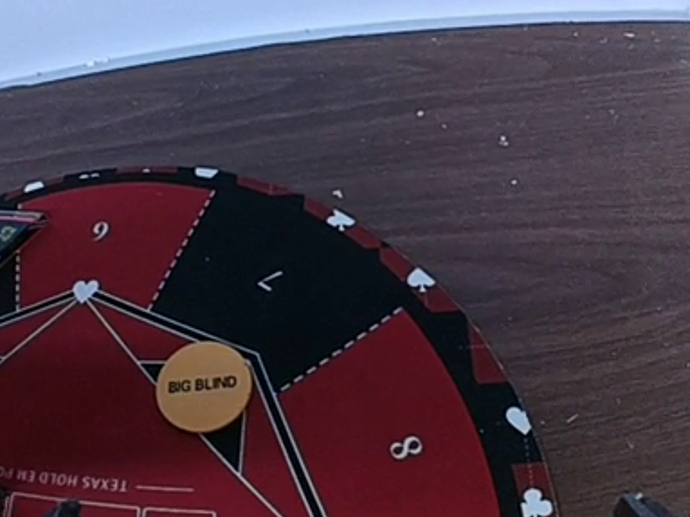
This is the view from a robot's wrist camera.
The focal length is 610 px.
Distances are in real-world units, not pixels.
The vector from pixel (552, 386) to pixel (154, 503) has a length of 19.7 cm.
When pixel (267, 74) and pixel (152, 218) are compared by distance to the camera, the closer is pixel (152, 218).
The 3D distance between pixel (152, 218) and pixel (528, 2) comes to 34.9 cm.
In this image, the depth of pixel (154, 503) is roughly 26.1 cm.
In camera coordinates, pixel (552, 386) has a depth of 28.3 cm.
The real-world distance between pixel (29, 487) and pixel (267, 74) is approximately 32.0 cm.
